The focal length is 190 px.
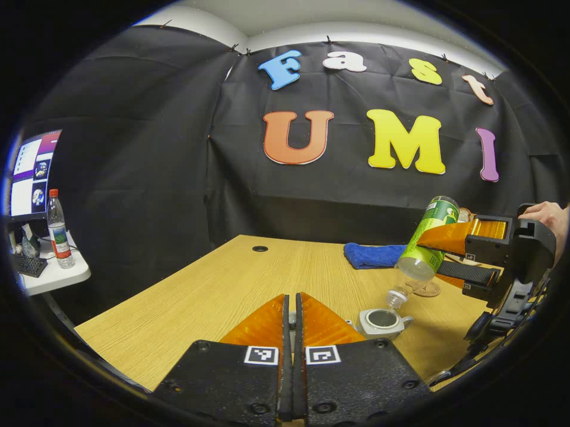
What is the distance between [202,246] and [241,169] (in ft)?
1.505

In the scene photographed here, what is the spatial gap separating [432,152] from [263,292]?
81.8cm

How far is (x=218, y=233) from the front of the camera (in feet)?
2.945

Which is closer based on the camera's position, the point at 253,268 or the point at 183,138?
the point at 253,268

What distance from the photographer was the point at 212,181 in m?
0.856

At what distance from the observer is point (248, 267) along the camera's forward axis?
47.3 centimetres

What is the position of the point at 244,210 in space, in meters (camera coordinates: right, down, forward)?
(-0.182, -0.014, 0.847)

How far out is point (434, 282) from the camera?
33.5cm

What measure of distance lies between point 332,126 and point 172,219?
0.825m

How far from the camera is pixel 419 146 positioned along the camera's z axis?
1.905 feet

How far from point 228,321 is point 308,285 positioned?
7.99 inches

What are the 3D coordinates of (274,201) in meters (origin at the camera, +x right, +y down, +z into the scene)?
(-0.046, -0.058, 0.788)

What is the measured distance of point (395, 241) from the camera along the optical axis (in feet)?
2.143

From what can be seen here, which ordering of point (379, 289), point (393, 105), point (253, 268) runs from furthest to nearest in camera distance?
point (393, 105) > point (253, 268) > point (379, 289)

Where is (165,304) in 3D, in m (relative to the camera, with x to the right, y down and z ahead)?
(-0.213, 0.181, 0.251)

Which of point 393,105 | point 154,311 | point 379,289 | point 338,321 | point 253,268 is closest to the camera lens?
point 338,321

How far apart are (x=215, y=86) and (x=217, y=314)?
1142 millimetres

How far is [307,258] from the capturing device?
56.2 cm

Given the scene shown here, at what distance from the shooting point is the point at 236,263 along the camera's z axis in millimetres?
495

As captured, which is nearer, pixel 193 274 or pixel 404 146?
pixel 193 274

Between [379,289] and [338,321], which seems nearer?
[338,321]

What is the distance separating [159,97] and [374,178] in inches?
40.03

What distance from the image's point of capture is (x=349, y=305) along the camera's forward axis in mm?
304
